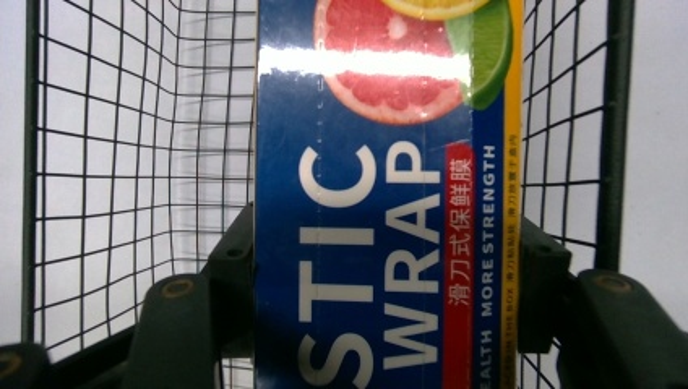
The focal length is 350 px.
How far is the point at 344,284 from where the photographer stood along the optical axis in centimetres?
6.1

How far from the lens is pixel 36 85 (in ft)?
0.313

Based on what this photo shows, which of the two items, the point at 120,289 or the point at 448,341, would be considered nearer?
the point at 448,341

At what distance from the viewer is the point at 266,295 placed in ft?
0.203

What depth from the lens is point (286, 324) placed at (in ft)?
0.202

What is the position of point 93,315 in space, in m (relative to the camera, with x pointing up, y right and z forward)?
(-0.064, -0.132, 0.185)

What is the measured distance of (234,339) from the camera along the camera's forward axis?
0.065m

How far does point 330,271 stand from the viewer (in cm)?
6.1

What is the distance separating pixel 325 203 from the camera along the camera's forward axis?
0.060 metres

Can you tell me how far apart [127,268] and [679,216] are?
248mm

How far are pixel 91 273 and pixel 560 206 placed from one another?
228 millimetres

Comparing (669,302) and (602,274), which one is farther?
(669,302)

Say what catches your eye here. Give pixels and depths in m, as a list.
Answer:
- box [374, 201]: 0.060 m

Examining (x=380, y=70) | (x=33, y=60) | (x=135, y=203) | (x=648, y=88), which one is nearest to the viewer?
(x=380, y=70)

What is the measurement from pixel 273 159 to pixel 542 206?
0.125 meters

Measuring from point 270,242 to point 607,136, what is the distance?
0.203 ft

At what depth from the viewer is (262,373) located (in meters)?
0.062

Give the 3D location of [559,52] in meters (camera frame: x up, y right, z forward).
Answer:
(0.057, 0.087, 0.142)
